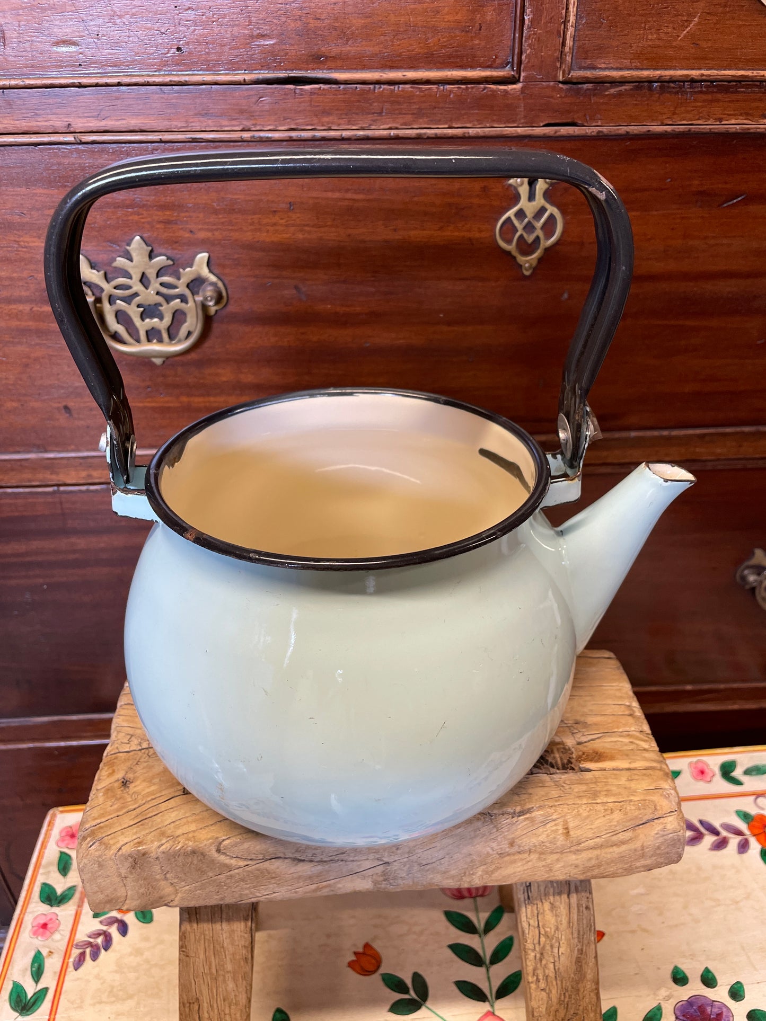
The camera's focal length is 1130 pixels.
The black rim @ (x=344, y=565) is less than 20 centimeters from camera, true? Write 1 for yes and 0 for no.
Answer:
0
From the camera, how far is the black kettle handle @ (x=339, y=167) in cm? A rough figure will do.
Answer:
42 centimeters
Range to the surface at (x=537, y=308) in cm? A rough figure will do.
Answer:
61 centimeters
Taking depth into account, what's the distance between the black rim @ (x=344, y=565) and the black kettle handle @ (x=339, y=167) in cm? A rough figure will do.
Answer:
15 centimeters
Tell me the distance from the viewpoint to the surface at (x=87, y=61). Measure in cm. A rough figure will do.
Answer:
53 centimeters
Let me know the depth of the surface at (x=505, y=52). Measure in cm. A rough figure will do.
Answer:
54 centimeters
